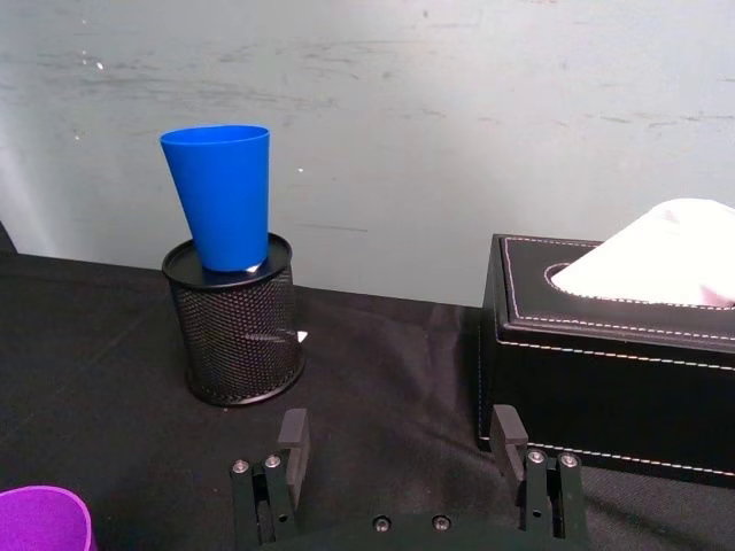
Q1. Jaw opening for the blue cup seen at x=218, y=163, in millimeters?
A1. 50 millimeters.

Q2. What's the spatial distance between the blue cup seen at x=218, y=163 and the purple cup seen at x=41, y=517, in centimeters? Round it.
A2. 18 centimeters.

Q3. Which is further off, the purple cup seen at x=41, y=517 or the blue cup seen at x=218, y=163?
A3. The blue cup.

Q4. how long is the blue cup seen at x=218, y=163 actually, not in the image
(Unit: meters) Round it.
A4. 0.09 meters.

